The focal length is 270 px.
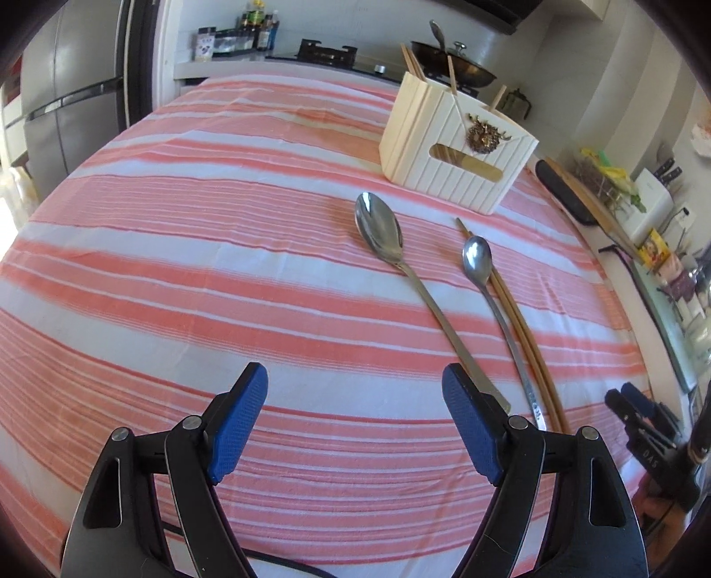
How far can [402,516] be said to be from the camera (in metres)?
0.103

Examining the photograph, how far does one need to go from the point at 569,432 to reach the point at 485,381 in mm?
105

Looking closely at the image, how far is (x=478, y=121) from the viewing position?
0.217m

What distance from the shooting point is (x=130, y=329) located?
123 mm

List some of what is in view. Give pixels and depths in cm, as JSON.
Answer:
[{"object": "white ribbed utensil holder", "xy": [458, 147], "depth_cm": 24.5}, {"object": "smaller metal spoon", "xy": [480, 262], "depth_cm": 22.1}, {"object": "large metal spoon", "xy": [382, 231], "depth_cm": 21.0}]

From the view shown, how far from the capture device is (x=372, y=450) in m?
0.124

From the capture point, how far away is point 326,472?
0.112 metres

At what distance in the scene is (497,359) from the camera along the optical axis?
0.590ft

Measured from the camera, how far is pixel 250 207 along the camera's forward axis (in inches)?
8.20

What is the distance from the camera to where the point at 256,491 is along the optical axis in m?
0.097

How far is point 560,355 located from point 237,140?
16.73 inches

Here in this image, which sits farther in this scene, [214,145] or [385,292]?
[214,145]

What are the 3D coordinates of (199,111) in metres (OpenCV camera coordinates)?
(-0.252, -0.300, 0.325)

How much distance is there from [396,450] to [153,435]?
11.4 centimetres

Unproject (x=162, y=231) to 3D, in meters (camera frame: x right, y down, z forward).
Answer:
(-0.147, -0.048, 0.171)

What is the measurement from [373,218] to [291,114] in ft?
0.964

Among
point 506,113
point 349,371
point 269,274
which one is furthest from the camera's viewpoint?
point 506,113

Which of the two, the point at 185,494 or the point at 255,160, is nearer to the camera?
the point at 185,494
